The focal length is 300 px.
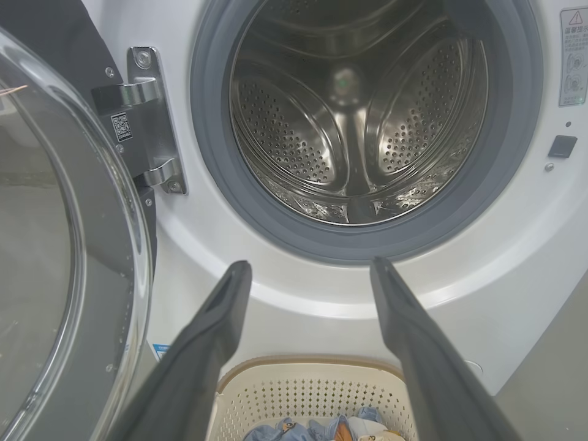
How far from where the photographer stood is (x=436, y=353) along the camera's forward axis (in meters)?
0.075

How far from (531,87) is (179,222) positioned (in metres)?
0.363

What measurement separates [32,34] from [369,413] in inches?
21.75

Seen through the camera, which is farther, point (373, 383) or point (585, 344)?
point (585, 344)

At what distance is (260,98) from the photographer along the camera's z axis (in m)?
0.550

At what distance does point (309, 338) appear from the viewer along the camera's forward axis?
1.414ft

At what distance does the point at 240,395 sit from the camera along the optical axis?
443 mm

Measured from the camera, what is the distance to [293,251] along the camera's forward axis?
363mm

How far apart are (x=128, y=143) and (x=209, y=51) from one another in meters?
0.100

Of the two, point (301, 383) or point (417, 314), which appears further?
point (301, 383)

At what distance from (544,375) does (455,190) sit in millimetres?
485

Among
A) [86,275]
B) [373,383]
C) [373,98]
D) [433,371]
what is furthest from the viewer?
[373,98]

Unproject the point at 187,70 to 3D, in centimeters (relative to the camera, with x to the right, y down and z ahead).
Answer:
(-8.9, -12.5, 25.8)

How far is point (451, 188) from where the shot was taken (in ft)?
1.077

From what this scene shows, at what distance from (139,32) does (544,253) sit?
1.471 ft

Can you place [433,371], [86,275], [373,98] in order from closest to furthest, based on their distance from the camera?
[433,371], [86,275], [373,98]

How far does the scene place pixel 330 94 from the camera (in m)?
0.562

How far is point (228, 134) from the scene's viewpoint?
0.298m

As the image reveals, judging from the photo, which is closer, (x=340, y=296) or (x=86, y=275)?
(x=86, y=275)

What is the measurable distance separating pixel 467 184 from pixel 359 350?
0.275 m

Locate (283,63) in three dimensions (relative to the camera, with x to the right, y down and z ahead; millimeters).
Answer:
(-19, -269, 519)

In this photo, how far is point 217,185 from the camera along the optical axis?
31.8cm

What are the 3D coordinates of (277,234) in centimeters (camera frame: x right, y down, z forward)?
(-1.9, 1.7, 35.3)
